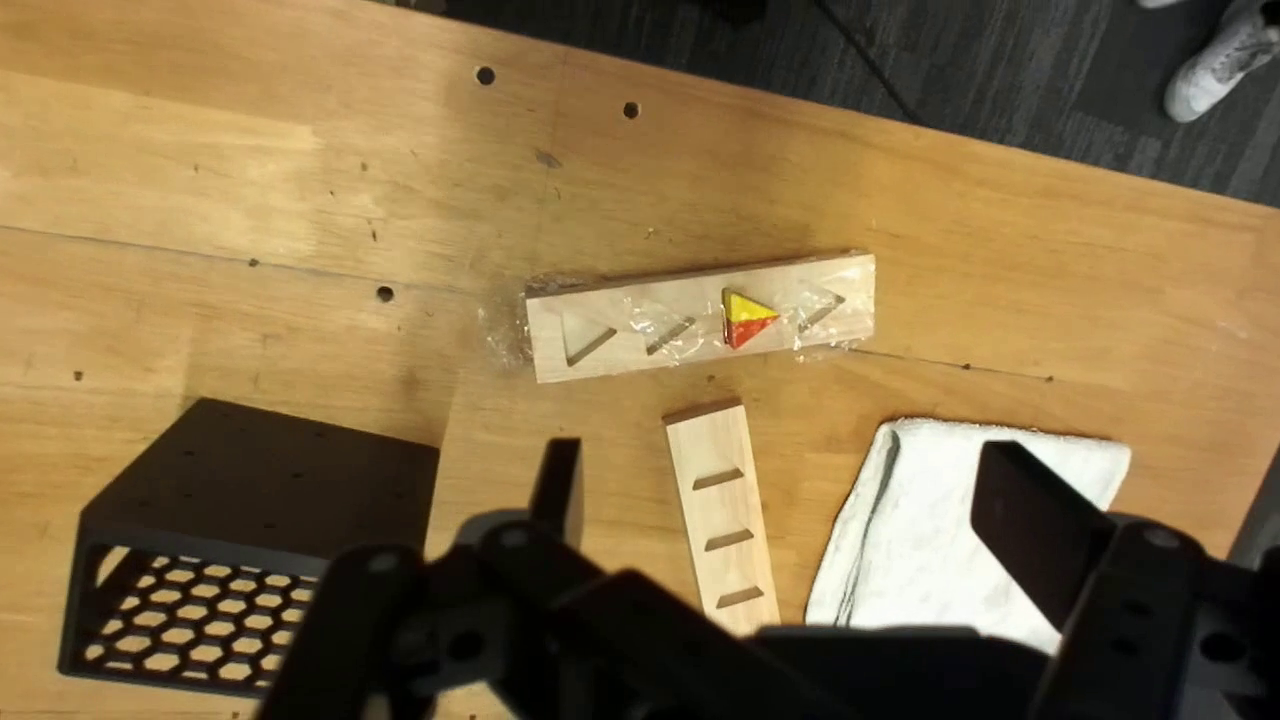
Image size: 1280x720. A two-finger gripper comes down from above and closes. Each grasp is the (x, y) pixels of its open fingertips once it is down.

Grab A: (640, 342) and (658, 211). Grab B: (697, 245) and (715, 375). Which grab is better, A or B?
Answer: B

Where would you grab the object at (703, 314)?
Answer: [[700, 251], [703, 371]]

